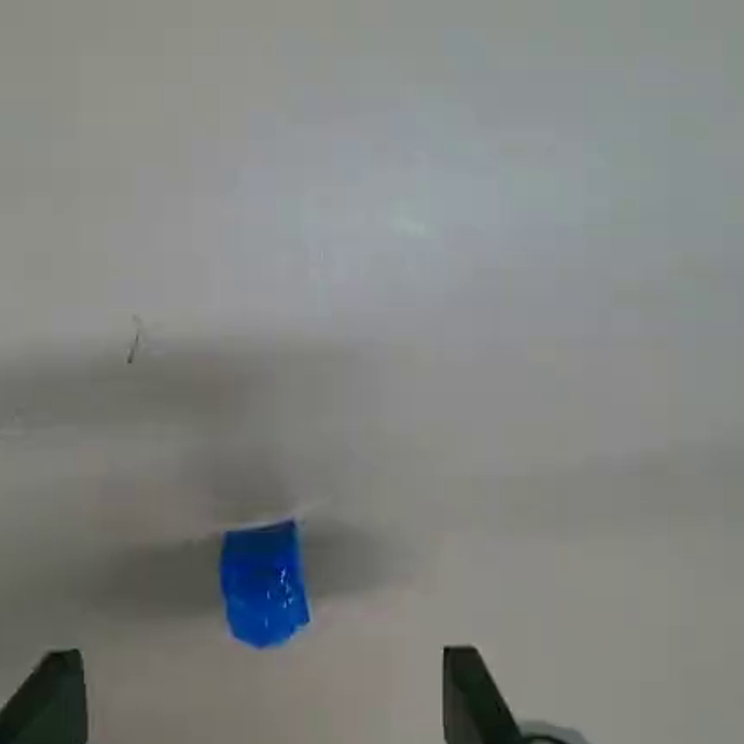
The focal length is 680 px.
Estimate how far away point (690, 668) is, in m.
0.309
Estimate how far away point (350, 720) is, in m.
0.308
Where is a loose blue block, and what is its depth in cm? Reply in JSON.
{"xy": [262, 584], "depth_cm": 24.7}
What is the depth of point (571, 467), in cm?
29.0
